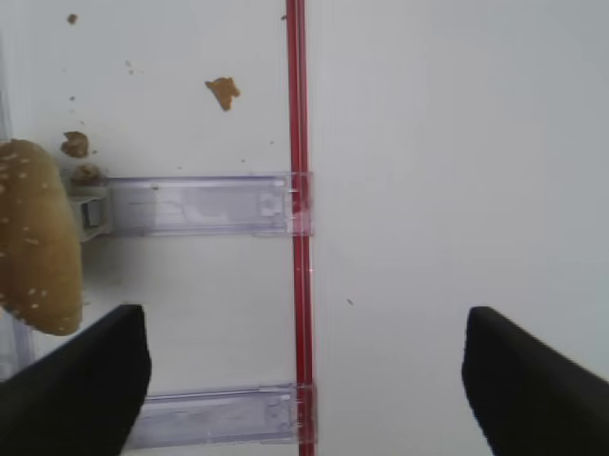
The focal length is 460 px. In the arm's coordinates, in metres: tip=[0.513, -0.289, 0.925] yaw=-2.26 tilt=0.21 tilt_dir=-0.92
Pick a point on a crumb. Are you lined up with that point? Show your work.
Crumb: at (74, 147)
Spot straight below the gripper: (291, 221)
Gap right in the picture ≈ -0.119 m
Gap up in the picture ≈ 0.044 m
Picture right, in the arm's axes = (cos(yaw), sin(yaw)) = (cos(-2.26), sin(-2.26)) = (-0.636, -0.772)
Picture up, in the arm's axes = (-sin(yaw), cos(yaw)) = (0.772, -0.636)
Move = gap right × picture right + gap up × picture up = -0.119 × (-0.636, -0.772) + 0.044 × (0.772, -0.636) = (0.110, 0.064) m
Goal = tip + move = (0.513, -0.289) + (0.110, 0.064) = (0.623, -0.225) m
Length of the move = √(0.110² + 0.064²) = 0.127 m
Lined up (within 0.02 m)? 0.127 ≥ 0.02, so no
